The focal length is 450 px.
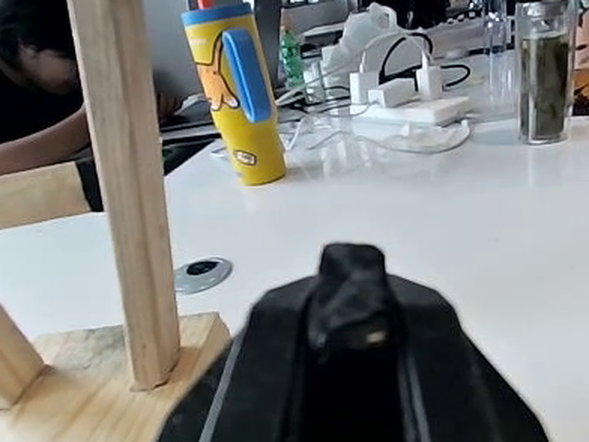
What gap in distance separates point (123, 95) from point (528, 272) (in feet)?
0.87

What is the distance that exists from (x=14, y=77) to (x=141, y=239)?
3.510 ft

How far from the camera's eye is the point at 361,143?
70.0 cm

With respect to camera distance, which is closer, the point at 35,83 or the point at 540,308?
the point at 540,308

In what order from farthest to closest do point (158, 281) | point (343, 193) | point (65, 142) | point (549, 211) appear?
1. point (65, 142)
2. point (343, 193)
3. point (549, 211)
4. point (158, 281)

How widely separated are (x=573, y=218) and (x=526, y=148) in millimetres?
201

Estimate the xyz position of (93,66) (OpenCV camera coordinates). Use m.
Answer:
(-0.081, -0.062, 0.204)

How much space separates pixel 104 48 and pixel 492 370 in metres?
0.20

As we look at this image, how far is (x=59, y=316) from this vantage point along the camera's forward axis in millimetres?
397

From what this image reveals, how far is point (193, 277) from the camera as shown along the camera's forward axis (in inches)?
15.81

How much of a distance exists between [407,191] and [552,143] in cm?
19.1

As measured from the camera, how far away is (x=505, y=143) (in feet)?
1.82

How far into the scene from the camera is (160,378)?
24.3 cm

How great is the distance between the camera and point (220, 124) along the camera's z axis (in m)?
0.62

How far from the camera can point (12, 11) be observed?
3.402ft

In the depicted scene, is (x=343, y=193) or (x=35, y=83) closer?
(x=343, y=193)

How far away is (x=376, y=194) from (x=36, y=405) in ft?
1.18

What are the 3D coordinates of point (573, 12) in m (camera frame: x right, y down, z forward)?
(0.297, -0.221, 0.489)

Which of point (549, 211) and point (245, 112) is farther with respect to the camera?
point (245, 112)

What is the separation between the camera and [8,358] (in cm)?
26.5

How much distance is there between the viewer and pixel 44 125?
43.51 inches

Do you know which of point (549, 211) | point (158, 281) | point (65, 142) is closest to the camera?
point (158, 281)

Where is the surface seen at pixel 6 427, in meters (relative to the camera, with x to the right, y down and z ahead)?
(-0.149, 0.108, 0.242)
